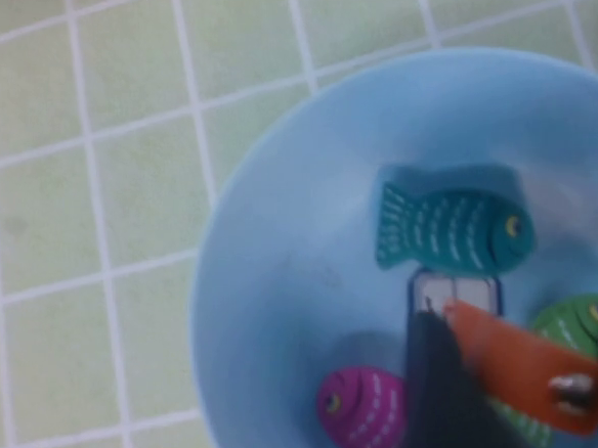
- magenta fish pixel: (360,415)
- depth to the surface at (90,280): 8.8 inches
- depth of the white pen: not found
